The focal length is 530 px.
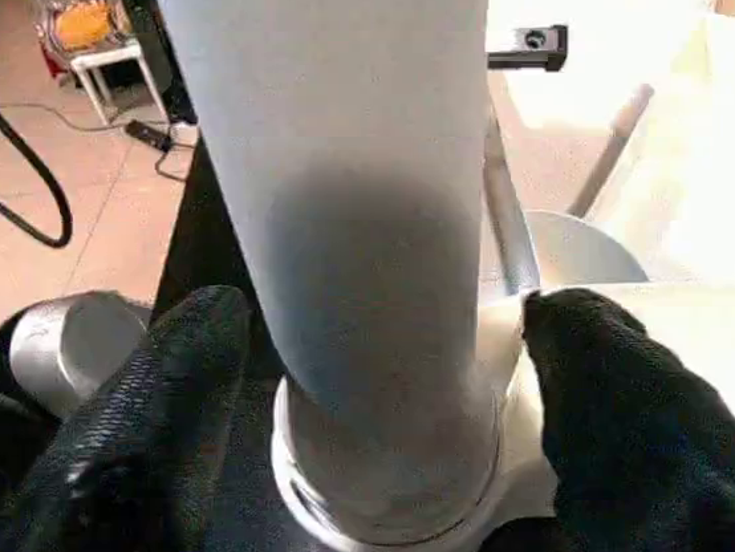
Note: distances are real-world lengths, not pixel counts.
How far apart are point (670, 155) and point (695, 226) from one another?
51 millimetres

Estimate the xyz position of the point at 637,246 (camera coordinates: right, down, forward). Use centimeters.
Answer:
(13.5, -1.5, 26.4)

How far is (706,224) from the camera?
0.879 feet

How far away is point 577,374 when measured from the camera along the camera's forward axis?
8.3cm

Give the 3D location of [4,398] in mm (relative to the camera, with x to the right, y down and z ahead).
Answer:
(-218, 74, 305)

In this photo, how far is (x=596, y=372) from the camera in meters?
0.080

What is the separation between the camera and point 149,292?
125.3cm

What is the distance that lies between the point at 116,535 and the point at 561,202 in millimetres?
281

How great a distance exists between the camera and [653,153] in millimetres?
301

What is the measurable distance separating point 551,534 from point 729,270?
16.2 centimetres

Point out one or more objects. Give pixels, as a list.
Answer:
- small stand (118, 55)

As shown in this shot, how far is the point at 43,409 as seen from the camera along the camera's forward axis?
338 mm

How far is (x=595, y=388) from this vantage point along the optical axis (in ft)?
0.260

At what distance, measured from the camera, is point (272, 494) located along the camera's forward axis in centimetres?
19.0
